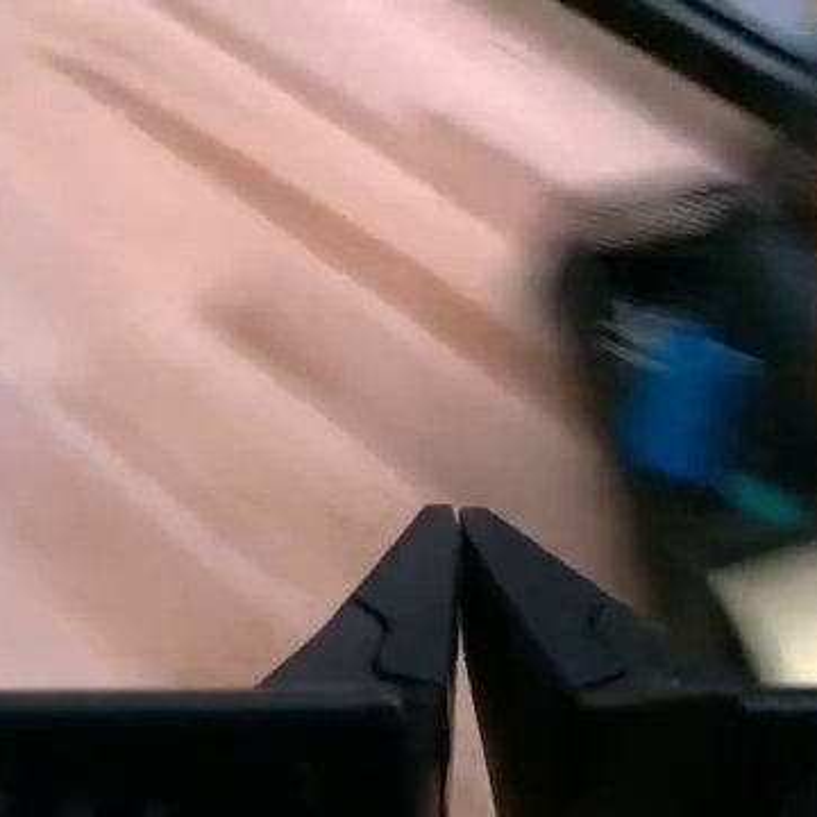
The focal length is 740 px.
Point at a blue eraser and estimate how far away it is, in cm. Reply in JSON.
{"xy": [693, 386], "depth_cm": 22.2}
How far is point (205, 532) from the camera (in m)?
0.218
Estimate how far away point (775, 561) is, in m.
0.221
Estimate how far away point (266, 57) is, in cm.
26.3
